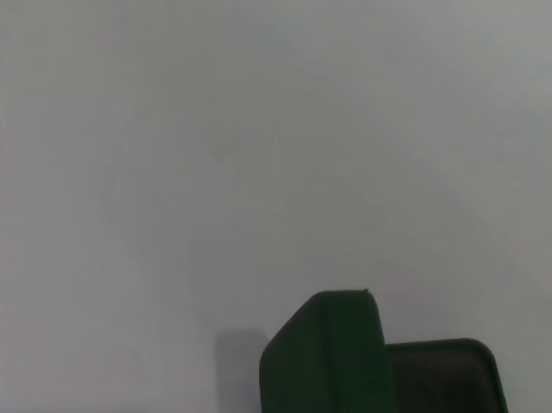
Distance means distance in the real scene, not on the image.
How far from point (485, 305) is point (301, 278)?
6.8 cm

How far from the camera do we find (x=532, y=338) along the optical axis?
282mm

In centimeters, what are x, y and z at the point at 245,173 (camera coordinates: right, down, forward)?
(-1.2, -1.3, 30.7)

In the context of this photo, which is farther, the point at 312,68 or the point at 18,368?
the point at 312,68

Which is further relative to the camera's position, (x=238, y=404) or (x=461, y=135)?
(x=461, y=135)

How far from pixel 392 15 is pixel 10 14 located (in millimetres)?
171

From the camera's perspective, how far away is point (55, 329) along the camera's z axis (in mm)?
274

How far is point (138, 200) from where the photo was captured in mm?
299

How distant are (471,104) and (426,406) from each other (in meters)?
0.131

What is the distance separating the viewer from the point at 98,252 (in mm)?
289

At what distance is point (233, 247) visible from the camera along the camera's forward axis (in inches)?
11.50

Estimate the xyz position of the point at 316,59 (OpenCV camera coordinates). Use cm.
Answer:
(1.8, -6.5, 33.4)

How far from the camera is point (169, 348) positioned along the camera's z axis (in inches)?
10.77

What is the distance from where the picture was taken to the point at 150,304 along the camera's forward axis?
280mm

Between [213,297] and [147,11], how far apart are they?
5.50 inches

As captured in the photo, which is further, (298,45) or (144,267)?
(298,45)

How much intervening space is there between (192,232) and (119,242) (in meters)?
0.028

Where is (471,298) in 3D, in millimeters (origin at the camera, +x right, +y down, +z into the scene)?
(72, 34, 288)

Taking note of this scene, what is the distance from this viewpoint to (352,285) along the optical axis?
287 millimetres

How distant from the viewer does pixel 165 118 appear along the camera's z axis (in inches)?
12.47

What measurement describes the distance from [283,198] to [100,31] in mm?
115
